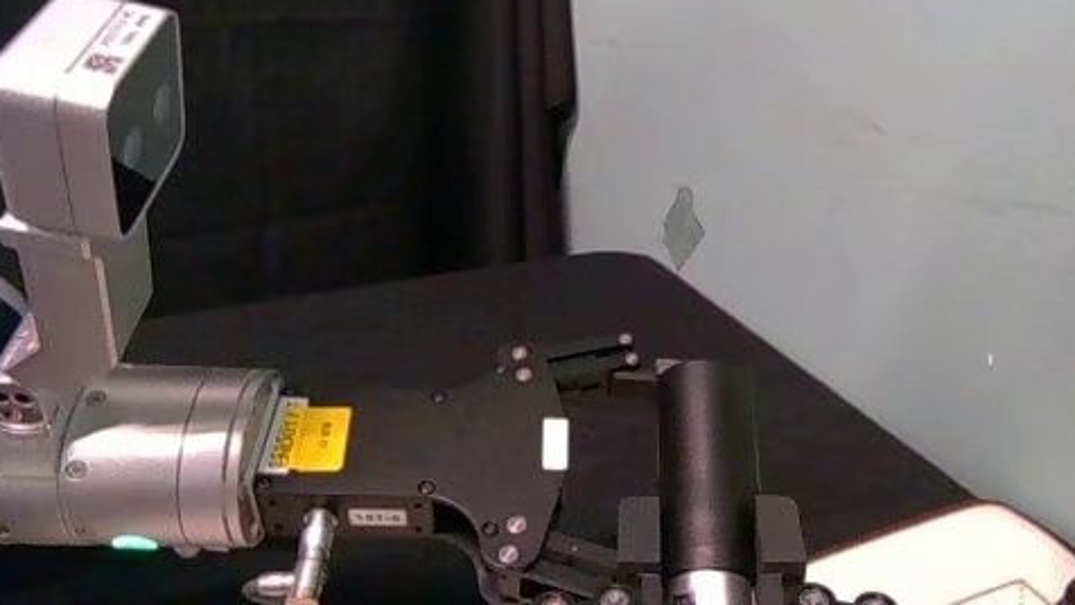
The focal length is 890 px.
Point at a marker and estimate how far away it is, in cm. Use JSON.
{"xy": [708, 524], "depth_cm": 15.9}
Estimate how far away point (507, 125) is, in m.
0.930
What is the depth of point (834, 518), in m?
0.477
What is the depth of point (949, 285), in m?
0.516
